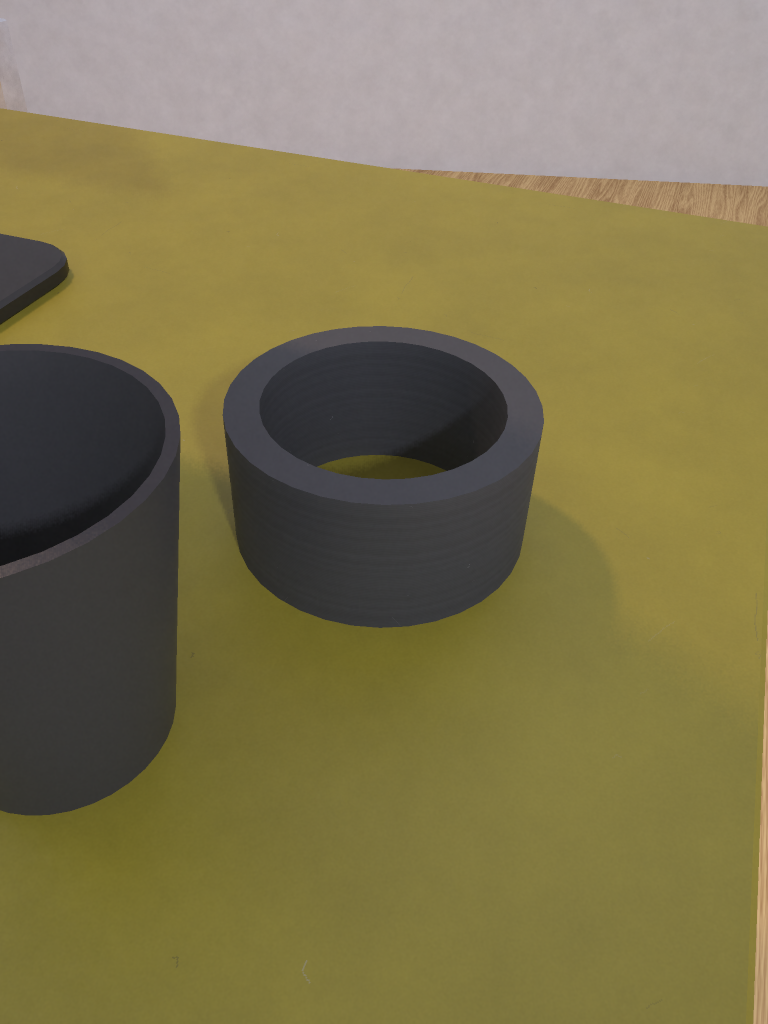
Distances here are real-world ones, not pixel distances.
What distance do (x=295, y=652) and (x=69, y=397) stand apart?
0.095 meters

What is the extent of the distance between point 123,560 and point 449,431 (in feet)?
0.540

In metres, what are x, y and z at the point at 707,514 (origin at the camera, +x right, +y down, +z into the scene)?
(0.114, 0.001, 0.301)

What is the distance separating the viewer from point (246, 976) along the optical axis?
0.181 metres

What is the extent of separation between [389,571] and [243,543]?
5.5 cm

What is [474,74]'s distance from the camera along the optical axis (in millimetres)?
2774

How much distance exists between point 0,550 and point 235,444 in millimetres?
68

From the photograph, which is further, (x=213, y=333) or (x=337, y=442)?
(x=213, y=333)

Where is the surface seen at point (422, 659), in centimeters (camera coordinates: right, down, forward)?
(1.1, 4.3, 24.8)

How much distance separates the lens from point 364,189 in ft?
1.750

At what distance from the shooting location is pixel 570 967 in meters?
0.184

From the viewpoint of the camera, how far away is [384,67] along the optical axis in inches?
109.31

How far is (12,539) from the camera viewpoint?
22.5 cm

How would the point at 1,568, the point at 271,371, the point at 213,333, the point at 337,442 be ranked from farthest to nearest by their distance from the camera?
1. the point at 213,333
2. the point at 337,442
3. the point at 271,371
4. the point at 1,568

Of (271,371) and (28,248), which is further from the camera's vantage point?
(28,248)

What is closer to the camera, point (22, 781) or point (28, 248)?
point (22, 781)

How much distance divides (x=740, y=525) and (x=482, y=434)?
0.314ft

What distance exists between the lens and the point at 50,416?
0.210 metres

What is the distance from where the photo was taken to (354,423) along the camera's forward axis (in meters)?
0.312

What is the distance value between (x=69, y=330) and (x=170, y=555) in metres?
0.243

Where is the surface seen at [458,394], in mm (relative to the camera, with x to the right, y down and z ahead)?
(26, -40, 293)

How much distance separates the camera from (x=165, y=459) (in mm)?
170

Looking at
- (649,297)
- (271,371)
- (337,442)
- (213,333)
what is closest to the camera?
(271,371)
